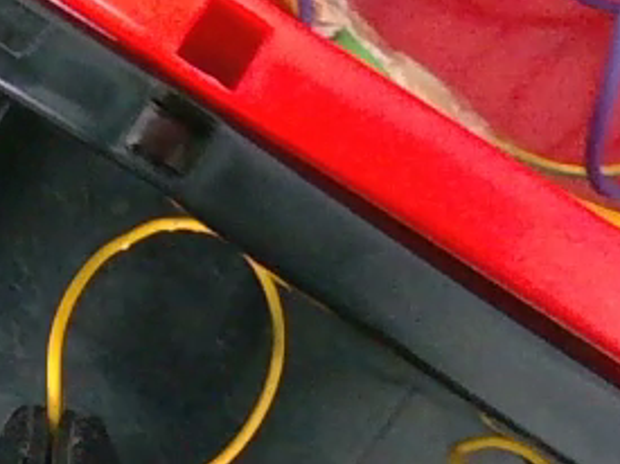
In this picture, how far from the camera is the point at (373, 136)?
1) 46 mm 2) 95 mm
2

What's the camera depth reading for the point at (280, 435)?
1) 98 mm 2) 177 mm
2

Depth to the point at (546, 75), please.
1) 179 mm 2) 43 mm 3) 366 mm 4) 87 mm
1

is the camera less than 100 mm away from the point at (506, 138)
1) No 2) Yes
1

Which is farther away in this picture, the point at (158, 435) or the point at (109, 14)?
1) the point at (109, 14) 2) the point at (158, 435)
2

